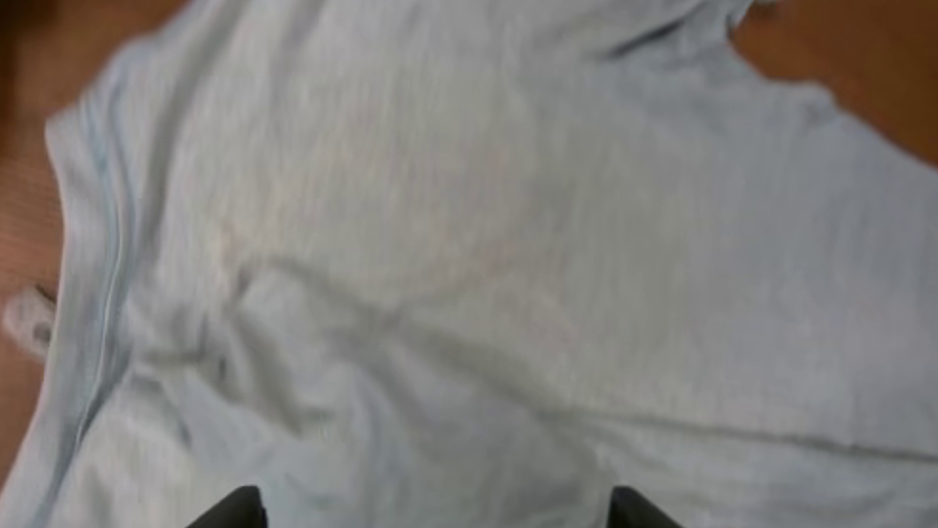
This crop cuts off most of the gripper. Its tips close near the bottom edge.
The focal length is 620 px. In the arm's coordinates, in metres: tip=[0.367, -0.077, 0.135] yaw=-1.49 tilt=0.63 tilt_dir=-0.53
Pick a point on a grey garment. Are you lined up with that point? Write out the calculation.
Grey garment: at (502, 262)
Going straight down, the gripper lands at: (284, 404)
Error right in the image ≈ 0.092 m
Error up in the image ≈ 0.058 m
Image right, in the arm's axes = (cos(yaw), sin(yaw)) = (cos(-1.49), sin(-1.49)) = (0.081, -0.997)
Image up, in the arm's axes = (-sin(yaw), cos(yaw)) = (0.997, 0.081)
Move = error right × image right + error up × image up = 0.092 × (0.081, -0.997) + 0.058 × (0.997, 0.081) = (0.065, -0.087) m
Goal = tip + move = (0.367, -0.077) + (0.065, -0.087) = (0.432, -0.164) m
Length of the move = √(0.065² + (-0.087)²) = 0.109 m
Lined up (within 0.02 m)? 0.109 ≥ 0.02, so no
